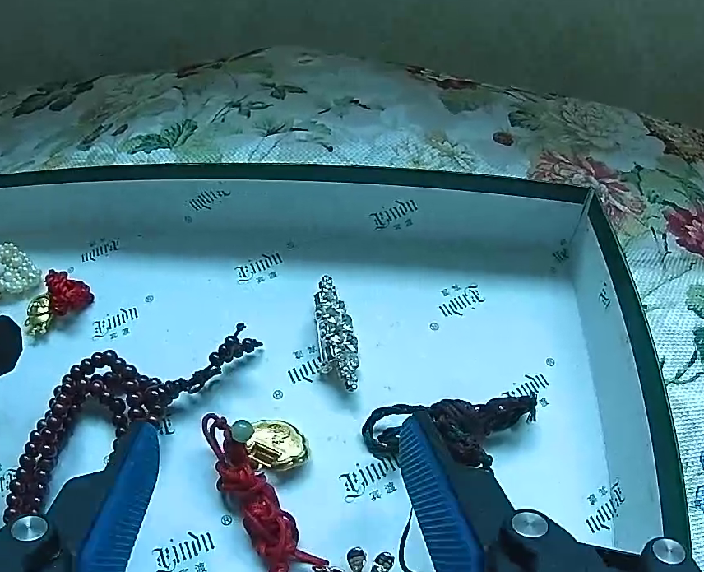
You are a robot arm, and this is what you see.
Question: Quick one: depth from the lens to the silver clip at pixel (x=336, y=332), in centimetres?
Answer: 16.5 cm.

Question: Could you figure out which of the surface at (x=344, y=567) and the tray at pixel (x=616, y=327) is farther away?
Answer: The tray at pixel (x=616, y=327).

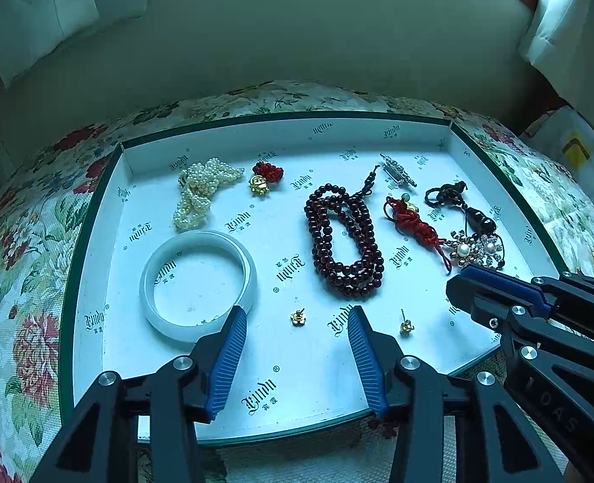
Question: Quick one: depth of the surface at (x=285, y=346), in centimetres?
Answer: 12.7 cm.

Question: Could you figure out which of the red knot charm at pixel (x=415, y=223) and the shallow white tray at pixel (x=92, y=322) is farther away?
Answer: The red knot charm.

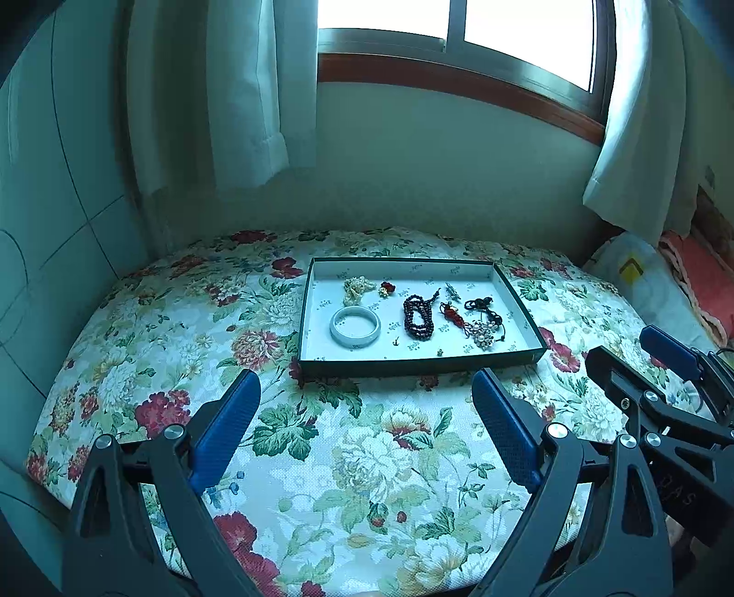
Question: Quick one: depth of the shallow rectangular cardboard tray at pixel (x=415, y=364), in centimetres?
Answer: 31.7 cm.

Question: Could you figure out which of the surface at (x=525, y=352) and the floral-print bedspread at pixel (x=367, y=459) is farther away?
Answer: The surface at (x=525, y=352).

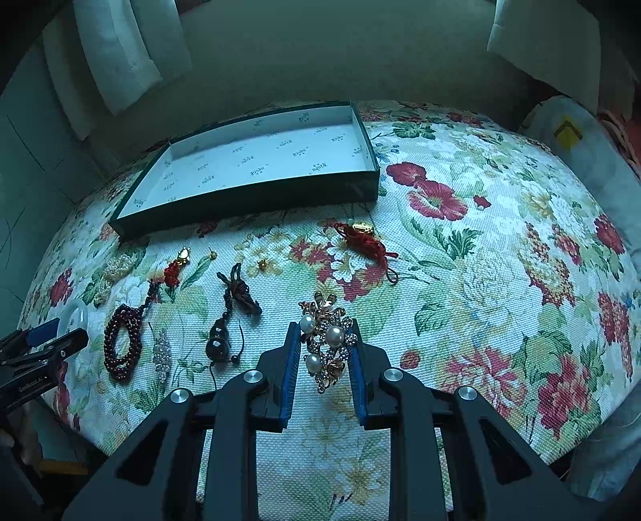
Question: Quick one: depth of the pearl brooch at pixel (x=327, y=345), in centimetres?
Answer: 11.6 cm.

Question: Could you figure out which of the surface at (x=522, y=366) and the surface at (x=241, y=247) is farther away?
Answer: The surface at (x=241, y=247).

